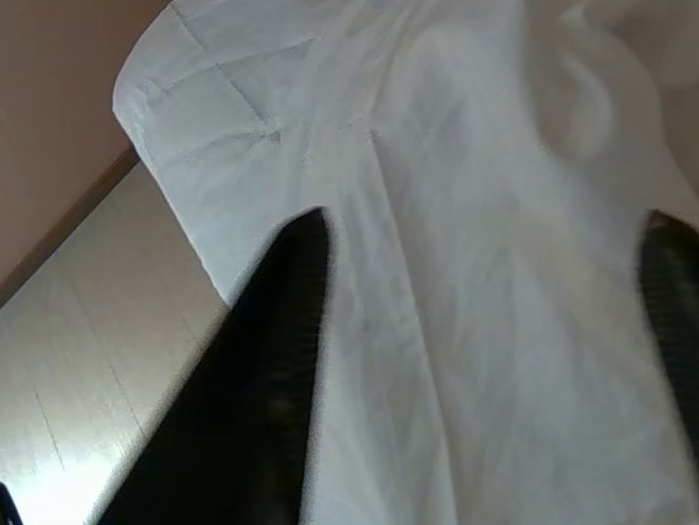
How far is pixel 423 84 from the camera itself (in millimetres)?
171

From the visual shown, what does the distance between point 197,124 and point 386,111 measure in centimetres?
63.1

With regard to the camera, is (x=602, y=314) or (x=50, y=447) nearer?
(x=602, y=314)

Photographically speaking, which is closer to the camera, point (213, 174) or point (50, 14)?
point (213, 174)

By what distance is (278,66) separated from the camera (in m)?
0.74

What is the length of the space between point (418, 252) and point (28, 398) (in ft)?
5.83

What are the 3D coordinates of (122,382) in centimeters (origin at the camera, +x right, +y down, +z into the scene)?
(-48.5, 25.8, 155.5)

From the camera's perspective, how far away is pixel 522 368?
0.18 metres

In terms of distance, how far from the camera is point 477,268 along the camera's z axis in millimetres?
177

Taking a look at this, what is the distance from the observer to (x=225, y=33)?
82.0 cm

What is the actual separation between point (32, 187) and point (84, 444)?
0.64 metres

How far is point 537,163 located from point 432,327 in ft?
0.19

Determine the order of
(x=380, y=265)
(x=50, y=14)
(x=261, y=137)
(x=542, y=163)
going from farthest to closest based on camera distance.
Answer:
(x=50, y=14), (x=261, y=137), (x=380, y=265), (x=542, y=163)

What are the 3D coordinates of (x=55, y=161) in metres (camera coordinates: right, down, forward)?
(-0.702, -0.244, 1.751)

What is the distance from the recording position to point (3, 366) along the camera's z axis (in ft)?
6.11

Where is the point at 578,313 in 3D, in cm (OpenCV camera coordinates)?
(5.6, 1.2, 16.2)

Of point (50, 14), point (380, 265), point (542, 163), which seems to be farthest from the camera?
point (50, 14)

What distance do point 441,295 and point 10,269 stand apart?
1893 millimetres

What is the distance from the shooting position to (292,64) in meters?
0.73

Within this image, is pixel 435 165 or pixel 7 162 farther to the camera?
pixel 7 162

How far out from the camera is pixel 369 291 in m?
0.20

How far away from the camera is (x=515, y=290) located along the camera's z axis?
0.562 feet

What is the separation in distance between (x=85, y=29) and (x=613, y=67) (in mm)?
1652
